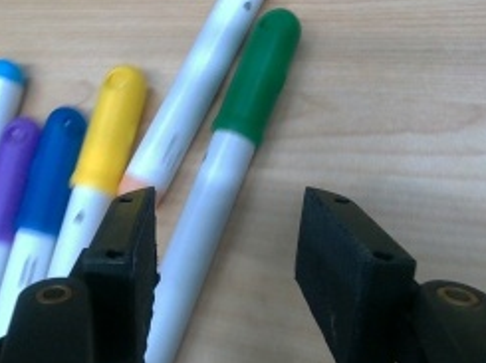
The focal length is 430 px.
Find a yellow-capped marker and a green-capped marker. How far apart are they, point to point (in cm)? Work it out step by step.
Yellow-capped marker: pixel (108, 137), depth ≈ 14.6 cm
Green-capped marker: pixel (233, 155), depth ≈ 13.3 cm
Gap in the image plane ≈ 4.1 cm
Depth gap = 14.6 − 13.3 = 1.3 cm
Total distance = √(gap in the image plane² + depth gap²) = √(4.1² + 1.3²) = 4.3 cm
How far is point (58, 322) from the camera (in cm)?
6.3
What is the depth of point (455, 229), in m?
0.125
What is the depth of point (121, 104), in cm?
14.8
